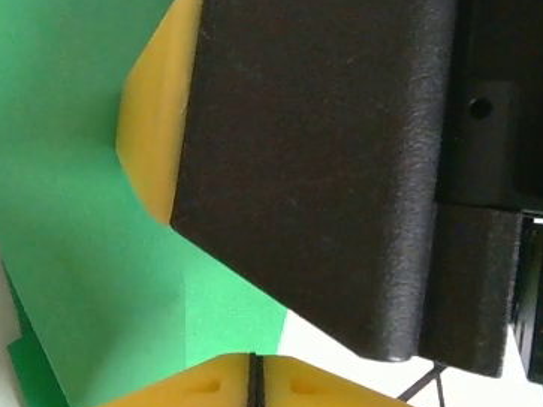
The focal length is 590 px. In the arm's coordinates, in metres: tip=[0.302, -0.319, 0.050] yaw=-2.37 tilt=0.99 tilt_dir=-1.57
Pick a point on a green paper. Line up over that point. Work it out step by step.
Green paper: pixel (129, 305)
Where the gripper would land: (113, 358)
Offset right in the image ≈ 0.003 m
Offset up in the image ≈ 0.011 m
Image right, in the arm's axes = (cos(yaw), sin(yaw)) = (cos(-2.37), sin(-2.37)) = (-0.717, -0.697)
Image up, in the arm's axes = (-sin(yaw), cos(yaw)) = (0.697, -0.717)
Move = offset right × image right + offset up × image up = 0.003 × (-0.717, -0.697) + 0.011 × (0.697, -0.717) = (0.006, -0.010) m
New position = tip + move = (0.302, -0.319) + (0.006, -0.010) = (0.308, -0.329) m
Length of the move = √(0.006² + (-0.010)²) = 0.012 m
Lined up to begin with (within 0.02 m)? 0.012 < 0.02, so yes
